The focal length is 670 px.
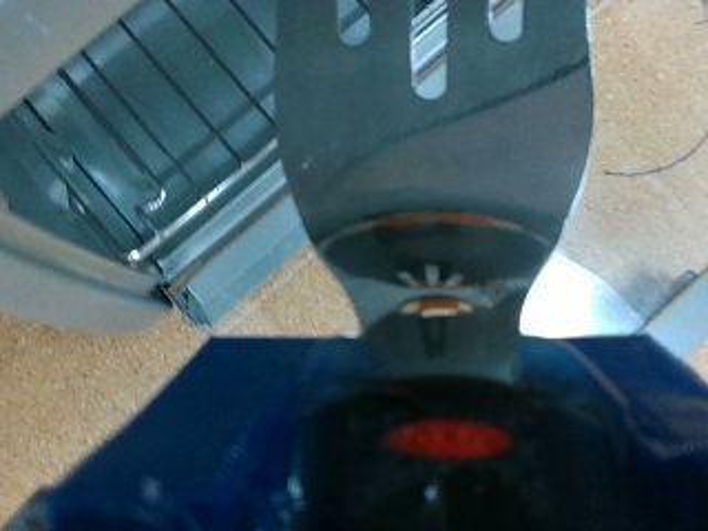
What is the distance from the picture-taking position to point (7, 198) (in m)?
0.183

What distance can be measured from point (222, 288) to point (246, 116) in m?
0.089

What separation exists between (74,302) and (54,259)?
0.078 ft

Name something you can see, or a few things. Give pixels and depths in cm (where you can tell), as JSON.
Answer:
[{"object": "metal spatula", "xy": [439, 155]}, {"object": "wooden table", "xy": [653, 122], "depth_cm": 38.3}]

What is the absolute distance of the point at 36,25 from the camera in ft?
0.469

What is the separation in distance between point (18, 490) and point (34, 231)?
236 millimetres

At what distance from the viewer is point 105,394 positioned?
14.44 inches

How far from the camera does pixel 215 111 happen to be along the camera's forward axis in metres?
0.246

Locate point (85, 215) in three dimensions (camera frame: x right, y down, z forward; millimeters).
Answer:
(-99, -17, 241)

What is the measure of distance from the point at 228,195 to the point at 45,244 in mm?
100

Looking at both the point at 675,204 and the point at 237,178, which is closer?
the point at 237,178

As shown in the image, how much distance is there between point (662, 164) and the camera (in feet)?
1.250

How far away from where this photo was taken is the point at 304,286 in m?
0.372

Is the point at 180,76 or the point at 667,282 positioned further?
the point at 667,282

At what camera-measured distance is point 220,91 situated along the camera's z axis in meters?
0.247

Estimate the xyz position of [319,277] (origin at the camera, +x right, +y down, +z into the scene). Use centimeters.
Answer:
(-2.5, 0.7, 37.3)

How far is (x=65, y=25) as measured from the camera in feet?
0.482

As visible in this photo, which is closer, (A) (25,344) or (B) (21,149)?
(B) (21,149)
